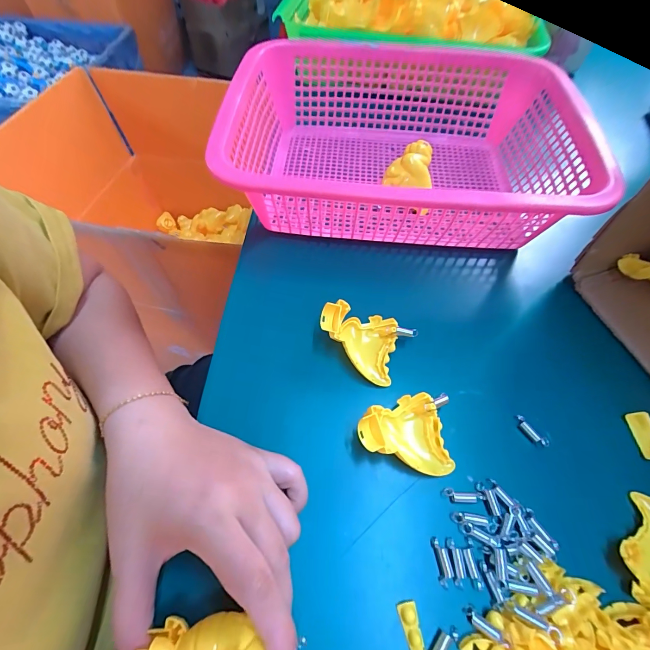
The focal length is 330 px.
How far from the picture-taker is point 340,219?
311 mm

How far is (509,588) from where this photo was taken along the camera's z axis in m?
0.207

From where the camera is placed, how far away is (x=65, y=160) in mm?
820

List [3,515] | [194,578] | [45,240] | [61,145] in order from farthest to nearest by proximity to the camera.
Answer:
[61,145] > [45,240] > [194,578] > [3,515]

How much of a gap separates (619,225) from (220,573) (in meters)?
0.390

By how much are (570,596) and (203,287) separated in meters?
0.532

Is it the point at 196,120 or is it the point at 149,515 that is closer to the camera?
the point at 149,515

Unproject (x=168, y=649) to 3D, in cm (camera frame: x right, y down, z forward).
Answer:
(-7.8, 16.3, 16.7)

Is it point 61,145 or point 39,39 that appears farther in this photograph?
point 39,39

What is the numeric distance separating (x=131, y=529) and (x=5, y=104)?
153.4 centimetres

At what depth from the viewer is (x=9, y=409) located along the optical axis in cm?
16.3

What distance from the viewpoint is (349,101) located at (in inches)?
17.05

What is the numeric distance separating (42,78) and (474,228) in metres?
1.544

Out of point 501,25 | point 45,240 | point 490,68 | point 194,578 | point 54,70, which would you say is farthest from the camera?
point 54,70

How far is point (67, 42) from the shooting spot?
1.299 metres

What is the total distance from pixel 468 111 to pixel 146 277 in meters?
0.522

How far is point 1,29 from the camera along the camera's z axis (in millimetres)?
1245

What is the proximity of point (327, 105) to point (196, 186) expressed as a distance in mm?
538

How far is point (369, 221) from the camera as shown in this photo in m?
0.308

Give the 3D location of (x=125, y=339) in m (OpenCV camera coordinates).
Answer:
(-0.175, 0.013, 0.293)

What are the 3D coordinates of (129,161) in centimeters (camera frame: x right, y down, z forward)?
(-48.1, -40.3, 82.4)

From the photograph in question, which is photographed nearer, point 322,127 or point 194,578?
point 194,578

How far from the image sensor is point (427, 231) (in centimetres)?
32.0
